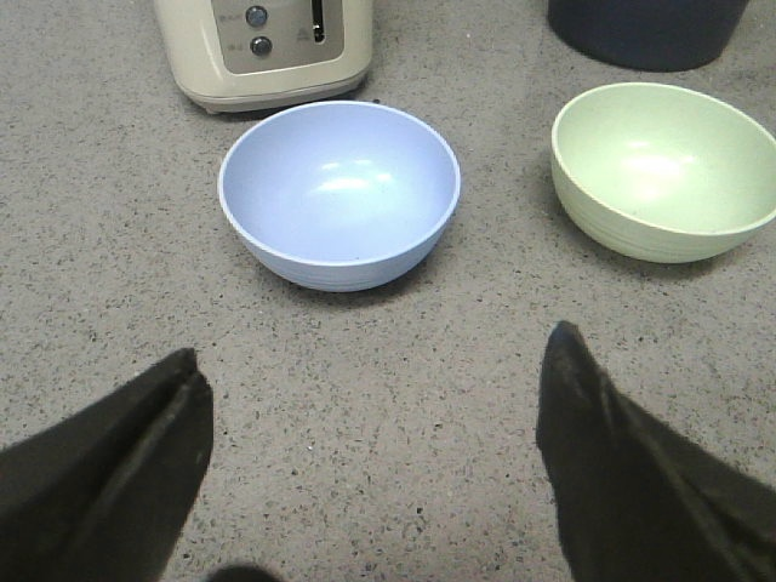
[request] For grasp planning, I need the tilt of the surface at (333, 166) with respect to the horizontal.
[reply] 46 deg.
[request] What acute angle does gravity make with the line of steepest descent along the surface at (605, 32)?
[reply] 4 deg.
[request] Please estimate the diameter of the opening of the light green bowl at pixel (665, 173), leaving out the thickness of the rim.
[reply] 12.6 centimeters.
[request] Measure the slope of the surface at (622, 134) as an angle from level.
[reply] 60 deg.
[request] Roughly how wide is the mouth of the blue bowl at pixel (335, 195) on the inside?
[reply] 12.8 centimeters.
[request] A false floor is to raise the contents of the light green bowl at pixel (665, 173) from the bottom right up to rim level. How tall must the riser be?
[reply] 5.0 centimeters.
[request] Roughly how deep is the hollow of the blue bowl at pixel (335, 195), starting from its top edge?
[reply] 4.8 centimeters.
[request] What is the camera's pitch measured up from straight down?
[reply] 37 deg.
